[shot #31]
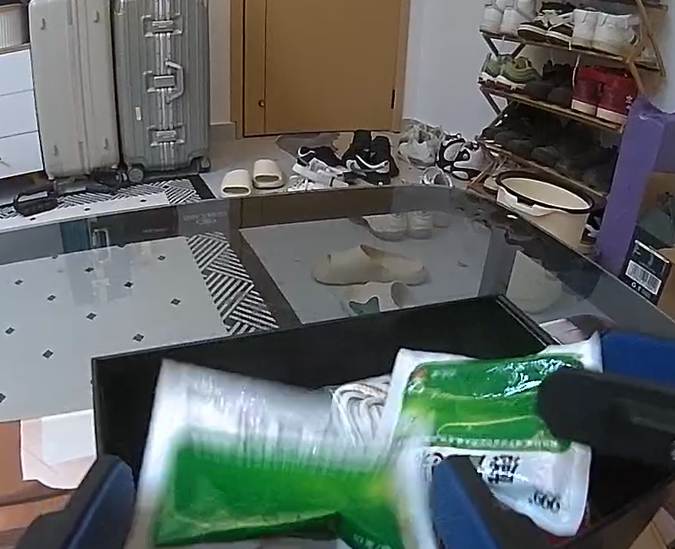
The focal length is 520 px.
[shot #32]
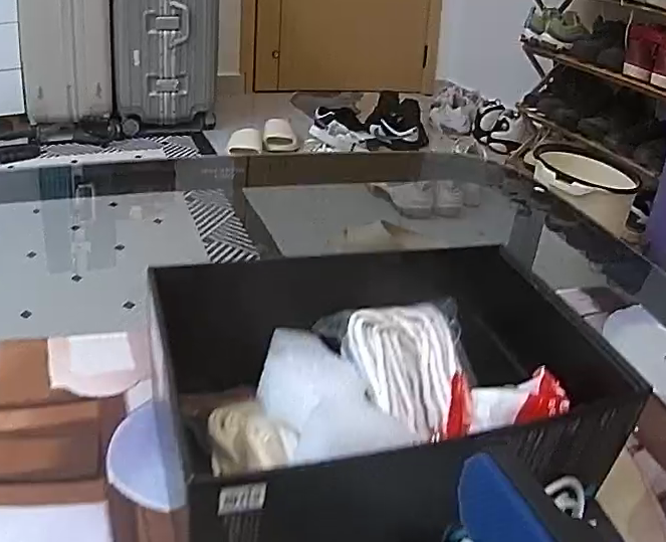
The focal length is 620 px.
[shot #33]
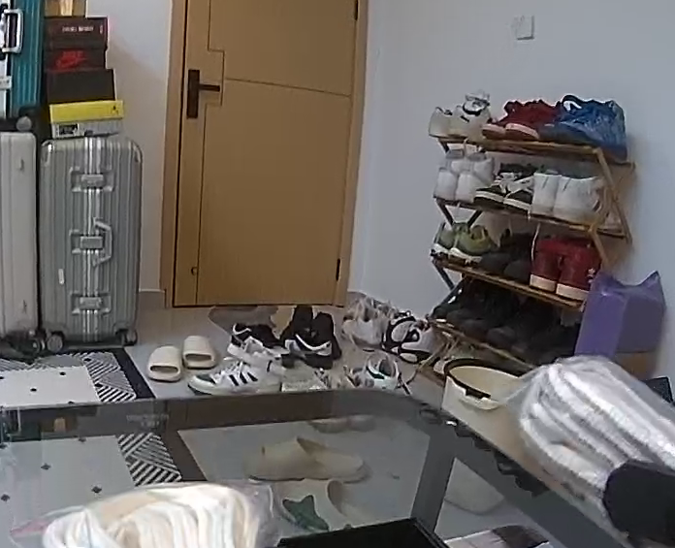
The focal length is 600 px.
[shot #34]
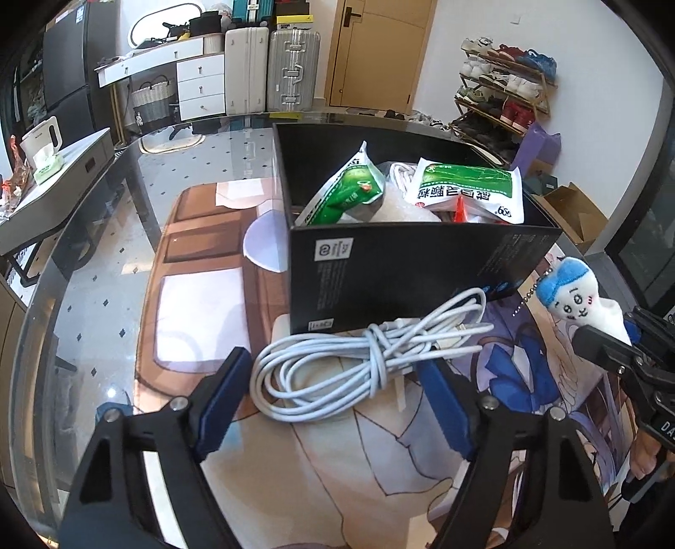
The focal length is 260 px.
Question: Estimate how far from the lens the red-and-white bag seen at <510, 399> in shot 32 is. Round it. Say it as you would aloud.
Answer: Twenty-three centimetres.

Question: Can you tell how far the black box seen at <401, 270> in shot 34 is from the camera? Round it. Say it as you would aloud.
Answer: Eleven centimetres.

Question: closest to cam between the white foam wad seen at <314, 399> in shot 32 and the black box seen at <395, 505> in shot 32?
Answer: The black box.

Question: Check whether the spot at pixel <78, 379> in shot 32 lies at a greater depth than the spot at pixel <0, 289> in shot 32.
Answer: No.

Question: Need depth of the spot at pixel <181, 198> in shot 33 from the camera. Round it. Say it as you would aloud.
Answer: Two hundred fifty-one centimetres.

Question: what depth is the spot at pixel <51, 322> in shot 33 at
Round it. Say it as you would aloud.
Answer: One hundred eighty-six centimetres.

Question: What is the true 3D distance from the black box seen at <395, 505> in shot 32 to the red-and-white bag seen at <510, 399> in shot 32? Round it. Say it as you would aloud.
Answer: Seven centimetres.

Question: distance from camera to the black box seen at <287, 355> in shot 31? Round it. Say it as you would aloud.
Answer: Twenty centimetres.

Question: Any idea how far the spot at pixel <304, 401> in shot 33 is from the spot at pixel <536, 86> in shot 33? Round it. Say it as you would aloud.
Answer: One hundred seventy-five centimetres.

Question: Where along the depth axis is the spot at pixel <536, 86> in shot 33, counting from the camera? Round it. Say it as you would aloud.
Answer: One hundred ninety-nine centimetres.

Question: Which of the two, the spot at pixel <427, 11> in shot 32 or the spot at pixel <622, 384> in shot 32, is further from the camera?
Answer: The spot at pixel <427, 11> in shot 32.

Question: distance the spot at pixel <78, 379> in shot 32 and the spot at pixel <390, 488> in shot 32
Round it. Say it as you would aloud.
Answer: Eighteen centimetres.

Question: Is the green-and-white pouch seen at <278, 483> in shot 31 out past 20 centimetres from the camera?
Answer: No.

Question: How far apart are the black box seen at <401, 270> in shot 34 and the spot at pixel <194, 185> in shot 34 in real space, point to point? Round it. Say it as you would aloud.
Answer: Twenty-three centimetres.

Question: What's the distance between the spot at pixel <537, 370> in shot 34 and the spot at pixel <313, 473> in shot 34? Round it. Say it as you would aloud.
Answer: Sixteen centimetres.

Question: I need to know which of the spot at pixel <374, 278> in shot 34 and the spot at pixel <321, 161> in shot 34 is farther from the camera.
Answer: The spot at pixel <321, 161> in shot 34.

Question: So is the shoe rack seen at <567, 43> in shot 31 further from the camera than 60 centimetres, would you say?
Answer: Yes.

